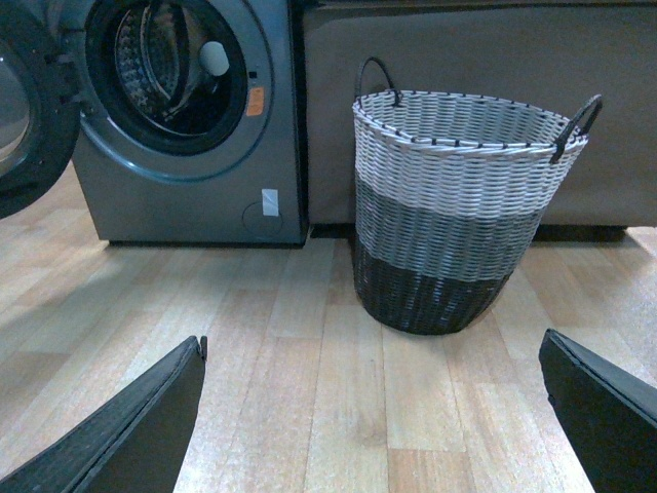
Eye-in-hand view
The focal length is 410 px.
Operator: Which is farther away in this picture, the point at x=283, y=351 or the point at x=162, y=269?
Robot: the point at x=162, y=269
Operator: Compute the depth of the point at x=103, y=146 in camera coordinates. Report lengths in cm.
Robot: 99.4 centimeters
Operator: Can you tell how far the point at x=463, y=207 is from the camera in cm?
Robot: 69.1 centimeters
Operator: Say whether the point at x=557, y=391 is located less than 5.9 centimeters from the camera that shot this. (yes/no)
Robot: no
Operator: Of the point at x=89, y=382 and the point at x=341, y=452, is the latter farther from the camera? (yes/no)
Robot: no
